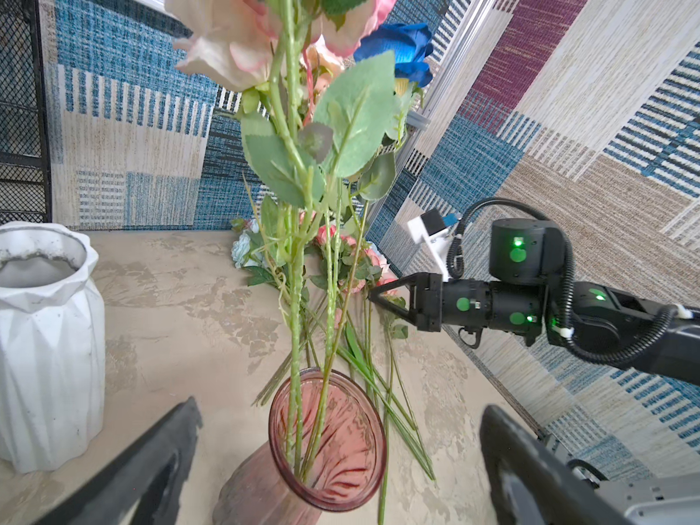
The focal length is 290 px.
> In terms of distance to the camera, which is greater: the spot at pixel 536,484 or the white ribbed vase near 26,340?
white ribbed vase near 26,340
> In terms of distance to the camera, which is greater: the spot at pixel 209,238 or the spot at pixel 164,379?
spot at pixel 209,238
> In terms of distance to the camera, which is greater: the spot at pixel 675,239 or the spot at pixel 7,55?
spot at pixel 675,239
> In terms of distance to the camera, which is greater: the spot at pixel 272,330 or the spot at pixel 308,227?
spot at pixel 272,330
> How distant is the spot at pixel 7,55 from the white ribbed vase near 26,340 in millimeters? A rough figure will do.
378
> How far are the spot at pixel 536,484 and the spot at pixel 209,238 from each other in millimeters? A rough figure will do.
680
> How far do you reckon the spot at pixel 308,227 is from the spot at pixel 675,239 in millimeters? A rough figure will do.
715
